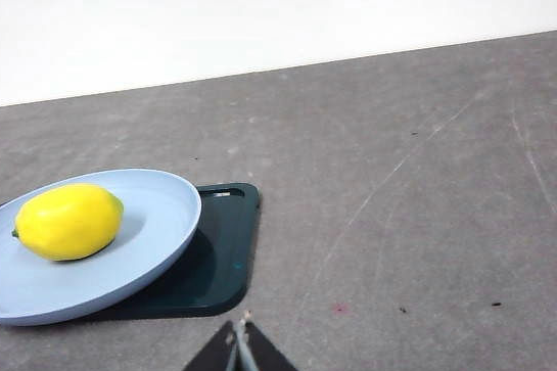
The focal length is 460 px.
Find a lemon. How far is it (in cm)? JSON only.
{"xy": [67, 220], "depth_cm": 32.9}
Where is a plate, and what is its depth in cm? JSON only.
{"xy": [159, 231], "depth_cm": 36.9}
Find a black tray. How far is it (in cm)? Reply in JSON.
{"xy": [219, 261], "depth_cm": 33.7}
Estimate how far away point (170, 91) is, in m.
0.697
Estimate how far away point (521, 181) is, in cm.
36.4
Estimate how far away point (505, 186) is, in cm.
36.1
